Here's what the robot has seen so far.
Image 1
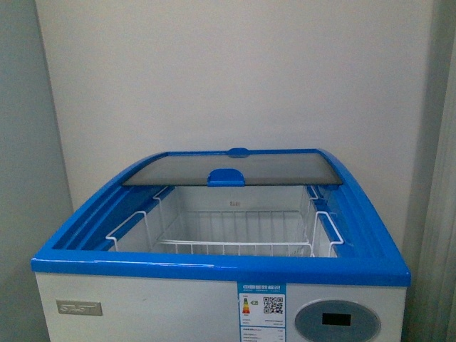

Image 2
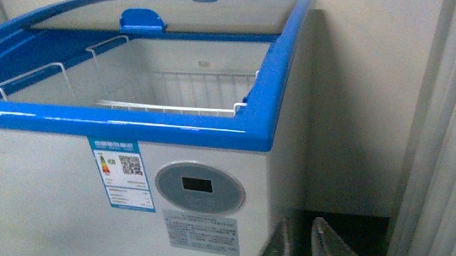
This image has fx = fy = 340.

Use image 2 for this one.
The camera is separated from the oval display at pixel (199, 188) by 408mm.
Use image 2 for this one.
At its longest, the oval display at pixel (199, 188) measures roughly 110mm.
